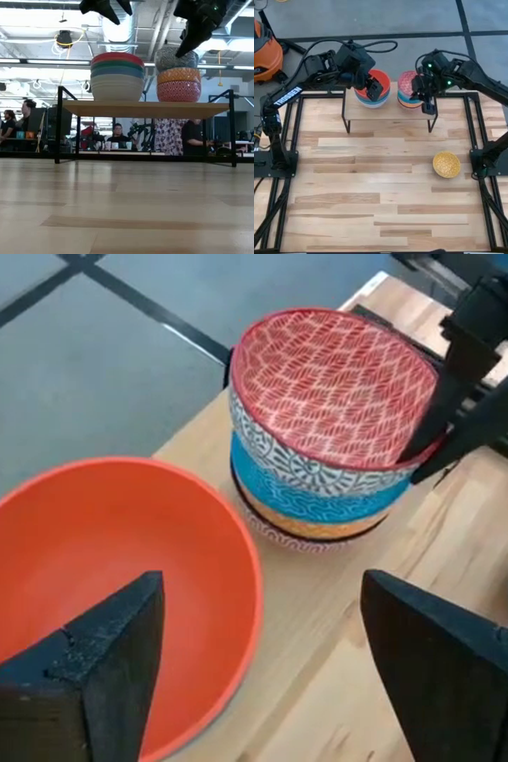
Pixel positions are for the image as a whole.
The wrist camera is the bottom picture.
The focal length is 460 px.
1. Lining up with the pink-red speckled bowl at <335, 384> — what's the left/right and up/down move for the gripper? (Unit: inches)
2.5 inches right, then 1.2 inches up
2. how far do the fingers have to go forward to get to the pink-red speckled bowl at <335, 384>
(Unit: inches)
8.7 inches
